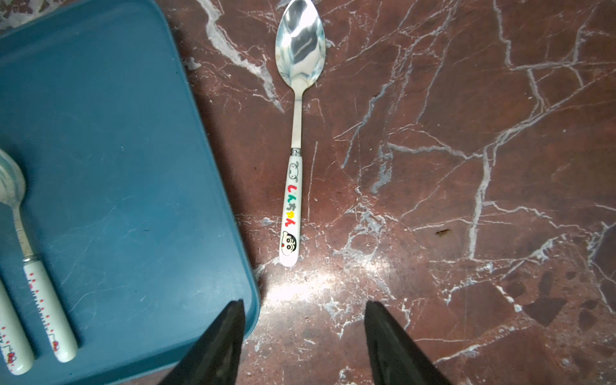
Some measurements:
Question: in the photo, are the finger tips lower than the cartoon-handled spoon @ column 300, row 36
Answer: Yes.

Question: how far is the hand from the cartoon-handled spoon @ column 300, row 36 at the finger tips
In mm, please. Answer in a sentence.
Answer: The cartoon-handled spoon @ column 300, row 36 is located 158 millimeters from the end effector's fingertips.

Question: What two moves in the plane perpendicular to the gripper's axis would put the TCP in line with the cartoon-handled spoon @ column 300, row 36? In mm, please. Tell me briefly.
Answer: You'd move 4 millimeters left and 109 millimeters up.

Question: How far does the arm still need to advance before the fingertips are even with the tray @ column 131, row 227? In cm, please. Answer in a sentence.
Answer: Along the gripper's pointing direction, the tray @ column 131, row 227 lies ahead of the fingertips by 8.2 centimeters.

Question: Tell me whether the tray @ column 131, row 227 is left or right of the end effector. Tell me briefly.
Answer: The tray @ column 131, row 227 lies to the gripper's left.

